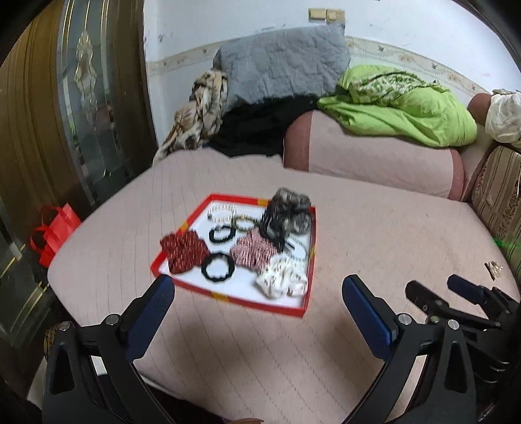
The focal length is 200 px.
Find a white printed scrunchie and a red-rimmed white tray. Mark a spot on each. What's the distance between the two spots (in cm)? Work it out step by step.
White printed scrunchie: pixel (283, 276), depth ≈ 27.3 cm
Red-rimmed white tray: pixel (241, 290), depth ≈ 30.0 cm
Offset in the image plane ≈ 7.0 cm
Depth offset = 30.0 - 27.3 = 2.7 cm
Straight-line distance = sqrt(offset in the image plane^2 + depth offset^2) = sqrt(7.0^2 + 2.7^2) = 7.5 cm
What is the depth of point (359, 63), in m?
0.571
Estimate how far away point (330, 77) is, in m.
0.619
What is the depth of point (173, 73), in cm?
88.3
